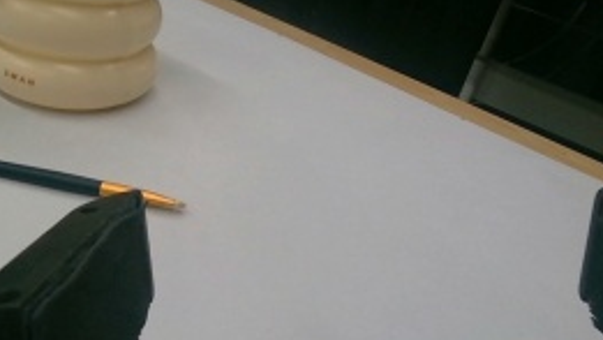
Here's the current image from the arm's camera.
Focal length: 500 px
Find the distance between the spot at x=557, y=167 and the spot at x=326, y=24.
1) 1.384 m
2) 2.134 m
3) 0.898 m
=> 1)
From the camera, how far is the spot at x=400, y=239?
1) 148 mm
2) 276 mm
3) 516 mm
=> 2)
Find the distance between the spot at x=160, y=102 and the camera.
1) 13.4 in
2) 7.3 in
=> 1)
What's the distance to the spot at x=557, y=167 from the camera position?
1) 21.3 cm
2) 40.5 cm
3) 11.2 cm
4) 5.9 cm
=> 2)
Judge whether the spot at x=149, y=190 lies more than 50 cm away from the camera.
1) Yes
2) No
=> 2)
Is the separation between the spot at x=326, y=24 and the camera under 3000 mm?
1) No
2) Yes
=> 2)
